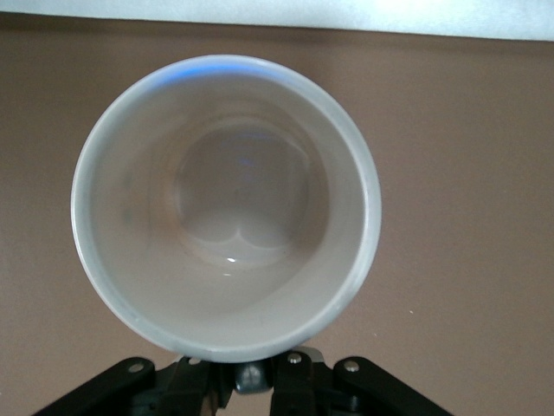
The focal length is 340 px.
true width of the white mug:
0.111 m
